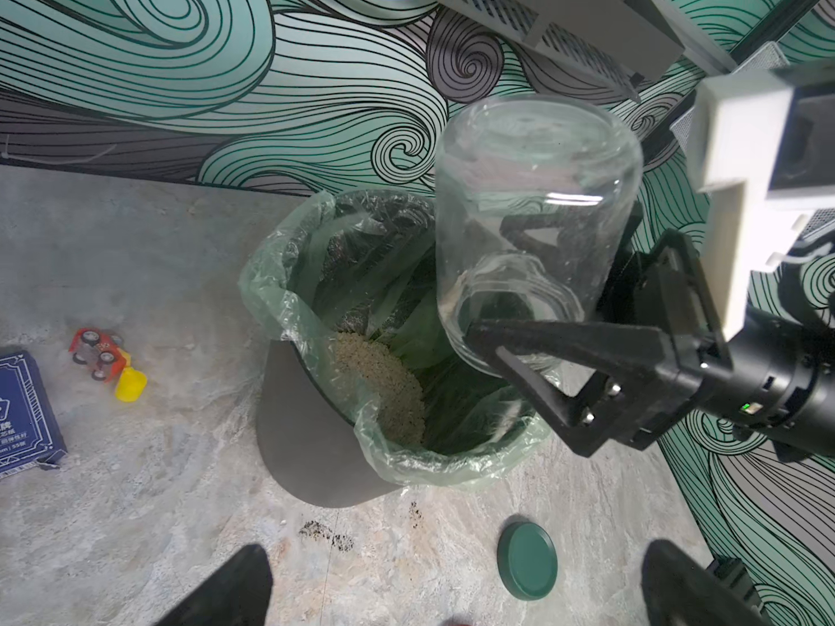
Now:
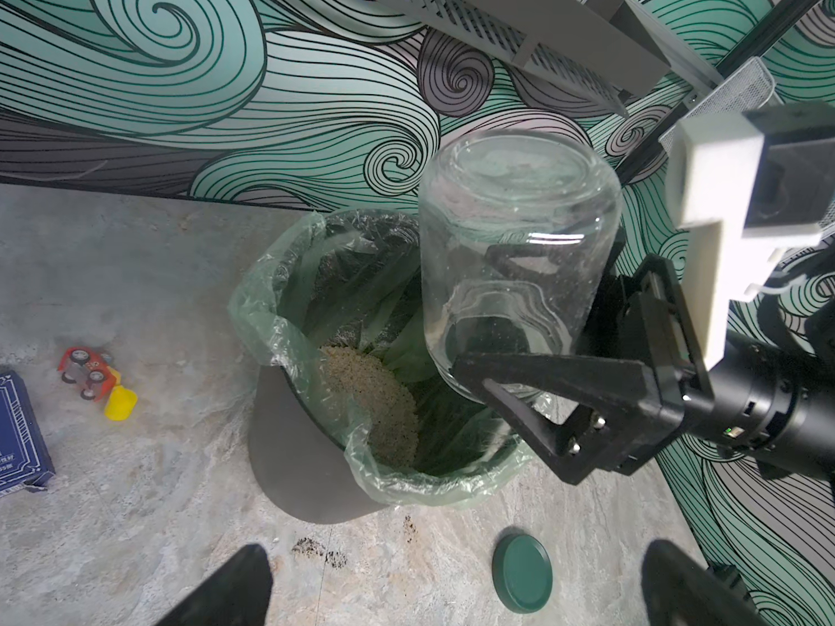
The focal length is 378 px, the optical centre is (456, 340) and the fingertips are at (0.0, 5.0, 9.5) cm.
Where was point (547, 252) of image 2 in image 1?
[563, 217]
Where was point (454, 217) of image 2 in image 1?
[472, 178]
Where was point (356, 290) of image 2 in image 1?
[364, 272]
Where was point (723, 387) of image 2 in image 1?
[742, 360]
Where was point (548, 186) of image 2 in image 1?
[568, 146]
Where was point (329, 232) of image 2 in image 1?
[338, 212]
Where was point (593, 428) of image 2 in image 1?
[608, 395]
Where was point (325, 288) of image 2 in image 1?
[334, 270]
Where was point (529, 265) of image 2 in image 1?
[544, 237]
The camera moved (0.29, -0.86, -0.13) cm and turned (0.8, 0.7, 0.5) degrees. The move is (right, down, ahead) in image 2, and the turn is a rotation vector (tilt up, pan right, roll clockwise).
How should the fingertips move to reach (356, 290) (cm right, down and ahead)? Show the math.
In image 1: (364, 272)
Lens distortion: small, but non-square pixels can throw off triangulation
Depth by eye ≈ 31.1 cm
Right of the camera ≈ -8.2 cm
Down from the camera ≈ -3.9 cm
Offset = (right, down, depth) − fingertips = (-8.2, -3.9, 31.1) − (0.0, 5.0, 9.5) = (-8.2, -8.9, 21.6) cm
Is that point where the fingertips would close? no
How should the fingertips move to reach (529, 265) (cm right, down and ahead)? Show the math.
In image 1: (544, 237)
Lens distortion: small
With the camera's turn undone = (544, 237) rotated by (-0.8, -0.7, -0.5) degrees = (538, 242)
Parallax in y = 242 − 265 = -23 px
Pixels from centre = 242 − 340 = -98 px
Depth = (focal length × move down − pixels from centre × move ahead) / parallax = (378 × (-0.86) − (-98) × (-0.13)) / (-23) = (-325.08 − 12.74) / (-23) = -337.82 / (-23) = 14.7 cm
Right of the camera ≈ 2.9 cm
Down from the camera ≈ -2.7 cm
Offset = (right, down, depth) − fingertips = (2.9, -2.7, 14.7) − (0.0, 5.0, 9.5) = (2.9, -7.7, 5.2) cm
Is that point where the fingertips would close? no
